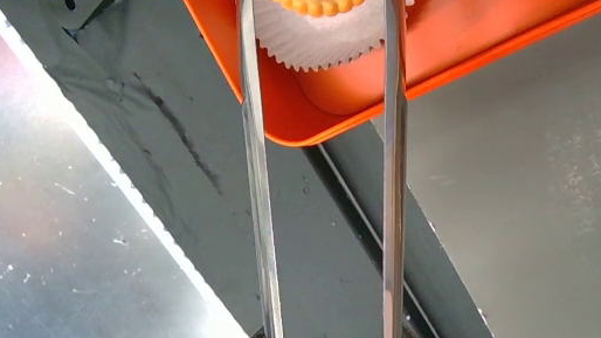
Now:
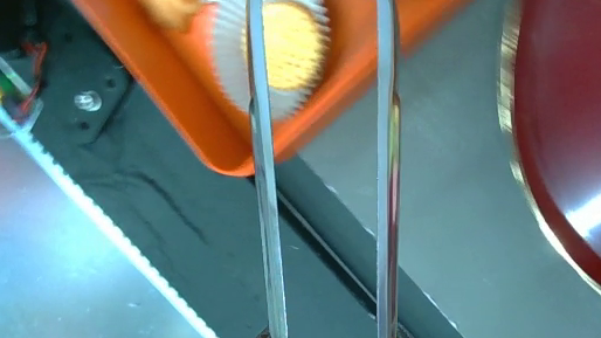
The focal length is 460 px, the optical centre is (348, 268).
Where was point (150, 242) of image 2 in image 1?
[146, 175]
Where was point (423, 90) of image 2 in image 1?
[560, 71]
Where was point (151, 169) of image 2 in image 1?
[159, 84]
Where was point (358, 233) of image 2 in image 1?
[414, 218]
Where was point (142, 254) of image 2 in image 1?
[133, 186]
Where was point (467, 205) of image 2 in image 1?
[563, 227]
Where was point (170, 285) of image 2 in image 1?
[165, 229]
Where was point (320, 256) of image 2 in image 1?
[362, 240]
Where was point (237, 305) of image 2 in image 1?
[247, 270]
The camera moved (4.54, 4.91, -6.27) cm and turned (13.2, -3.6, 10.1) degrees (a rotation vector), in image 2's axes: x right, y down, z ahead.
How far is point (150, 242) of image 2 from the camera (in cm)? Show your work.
Match in image 1: (146, 175)
Lens distortion: small
Corrected for the turn = (146, 175) rotated by (-13.2, 3.6, -10.1) degrees = (178, 316)
Disparity in y = 316 - 242 = 74 px
Pixels from centre = 316 - 268 = 48 px
Depth = (focal length * move down - pixels from centre * move ahead) / disparity = (460 * 4.91 - 48 * (-6.27)) / 74 = (2258.6 - (-300.96)) / 74 = 2559.56 / 74 = 34.6 cm
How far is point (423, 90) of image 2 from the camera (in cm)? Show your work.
Match in image 1: (560, 71)
Lens distortion: small
Corrected for the turn = (560, 71) rotated by (-13.2, 3.6, -10.1) degrees = (551, 149)
Disparity in x = 551 - 423 = 128 px
Pixels from centre = 551 - 348 = 203 px
Depth = (focal length * move right - pixels from centre * move ahead) / disparity = (460 * 4.54 - 203 * (-6.27)) / 128 = (2088.4 - (-1272.81)) / 128 = 3361.21 / 128 = 26.3 cm
